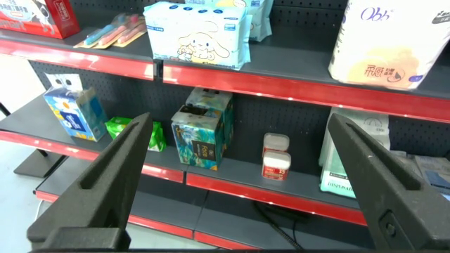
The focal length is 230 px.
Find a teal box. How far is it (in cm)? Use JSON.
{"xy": [197, 126], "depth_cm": 65.4}
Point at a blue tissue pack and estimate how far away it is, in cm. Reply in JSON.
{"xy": [199, 34], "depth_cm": 43.7}
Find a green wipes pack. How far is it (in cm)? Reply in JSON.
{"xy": [116, 125], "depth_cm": 77.3}
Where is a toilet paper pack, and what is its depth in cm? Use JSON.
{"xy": [394, 35], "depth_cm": 36.8}
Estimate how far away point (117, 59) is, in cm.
52.1
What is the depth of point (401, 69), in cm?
39.6
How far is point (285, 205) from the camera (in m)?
0.71
